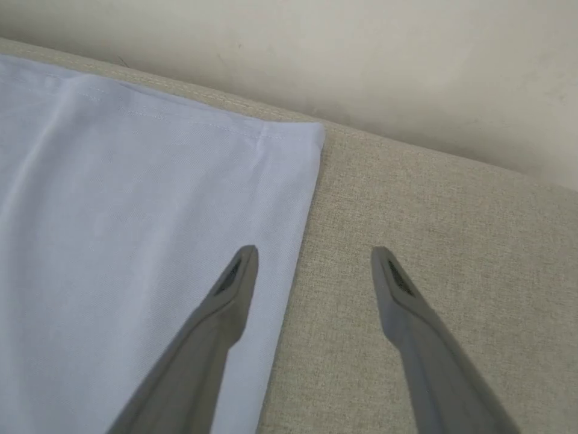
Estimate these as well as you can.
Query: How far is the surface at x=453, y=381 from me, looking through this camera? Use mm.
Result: About 56 mm
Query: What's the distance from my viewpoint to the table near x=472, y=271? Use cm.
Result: About 20.7 cm
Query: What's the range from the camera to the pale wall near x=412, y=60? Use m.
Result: About 0.271 m
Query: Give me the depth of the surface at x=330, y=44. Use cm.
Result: About 28.4 cm
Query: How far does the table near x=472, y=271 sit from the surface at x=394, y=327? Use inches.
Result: About 6.6 in
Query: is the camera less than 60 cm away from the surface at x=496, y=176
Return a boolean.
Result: True
